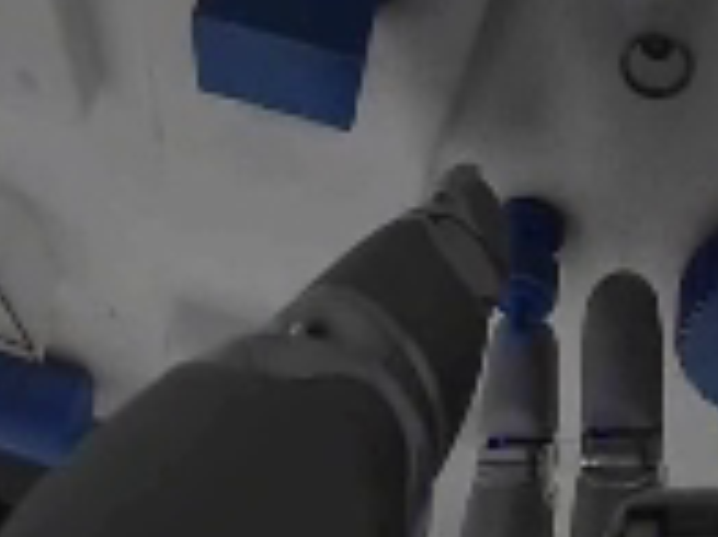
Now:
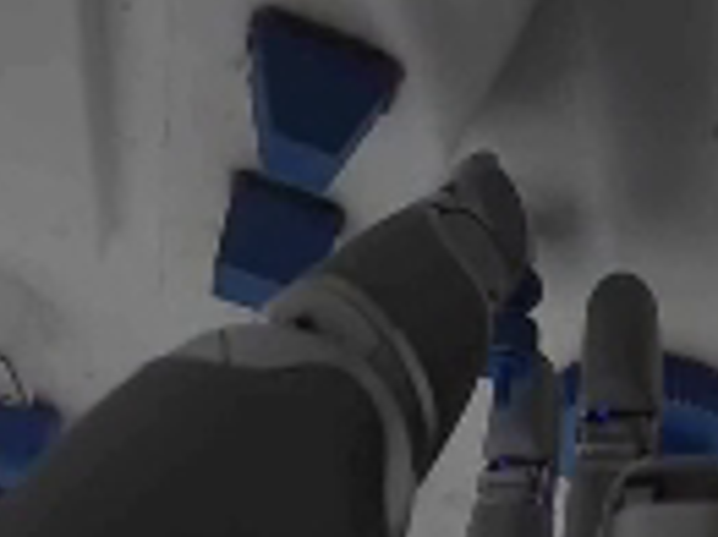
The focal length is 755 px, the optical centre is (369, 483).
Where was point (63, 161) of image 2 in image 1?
out of view
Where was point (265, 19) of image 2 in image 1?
out of view
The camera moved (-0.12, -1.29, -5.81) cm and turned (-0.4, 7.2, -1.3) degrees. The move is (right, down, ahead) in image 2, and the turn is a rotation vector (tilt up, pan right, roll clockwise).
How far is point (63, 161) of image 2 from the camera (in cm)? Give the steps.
In image 1: out of view, so can't triangulate
Depth ≈ 14.7 cm
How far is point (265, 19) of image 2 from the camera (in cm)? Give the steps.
In image 1: out of view, so can't triangulate
Depth ≈ 10.4 cm
